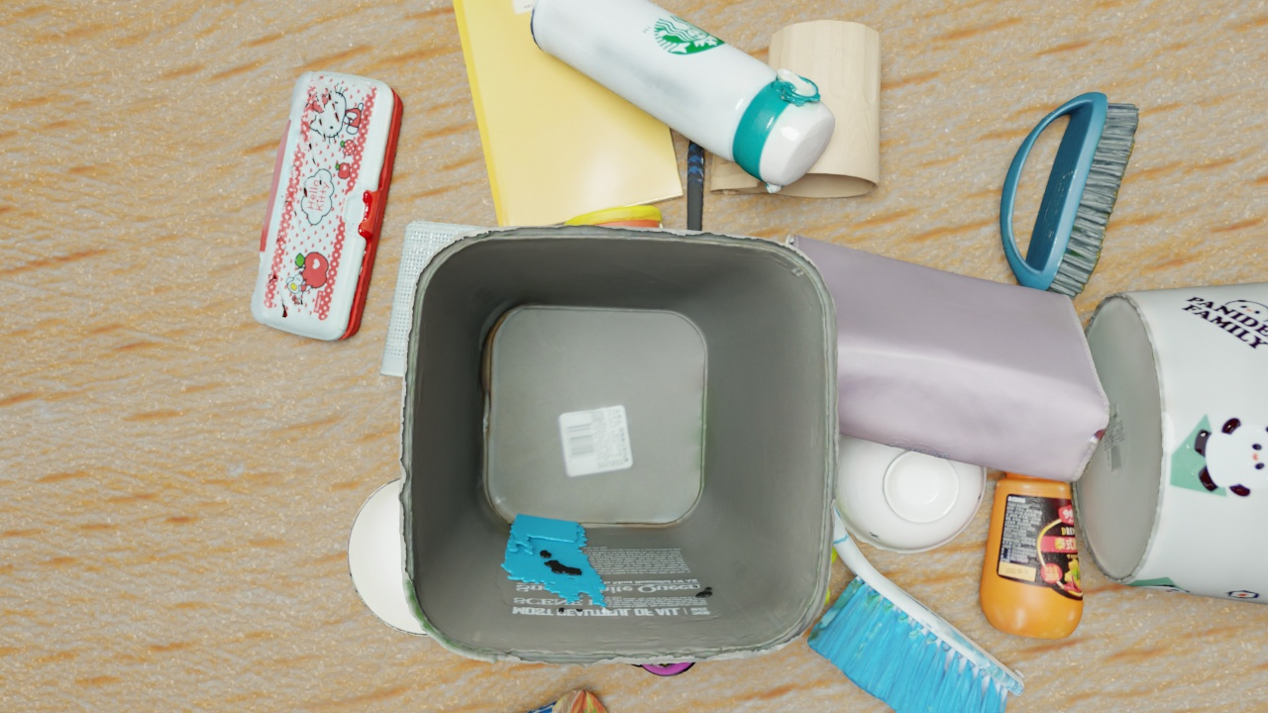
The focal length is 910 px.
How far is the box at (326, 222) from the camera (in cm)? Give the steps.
Edge pixels: (352, 75), (299, 335)
Physical size across the line of sight ~ 20.3 cm
Size in the image = sqrt((352 - 299)**2 + (335 - 75)**2) = 265 px
Depth = focal length * physical size / size in the image = 910 * 20.3 / 265 = 69.7 cm
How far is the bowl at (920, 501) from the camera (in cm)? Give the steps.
Edge pixels: (836, 478), (977, 510)
Physical size across the line of sight ~ 10.2 cm
Size in the image = sqrt((977 - 836)**2 + (510 - 478)**2) = 145 px
Depth = focal length * physical size / size in the image = 910 * 10.2 / 145 = 64.0 cm
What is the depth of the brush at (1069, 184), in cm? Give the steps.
Edge pixels: (1092, 92), (1031, 287)
Physical size across the line of sight ~ 14.3 cm
Size in the image = sqrt((1092 - 1031)**2 + (287 - 92)**2) = 204 px
Depth = focal length * physical size / size in the image = 910 * 14.3 / 204 = 63.8 cm
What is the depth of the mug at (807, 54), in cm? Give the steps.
Edge pixels: (794, 23), (794, 197)
Physical size across the line of sight ~ 12.4 cm
Size in the image = 197 - 23 = 174 px
Depth = focal length * physical size / size in the image = 910 * 12.4 / 174 = 64.9 cm
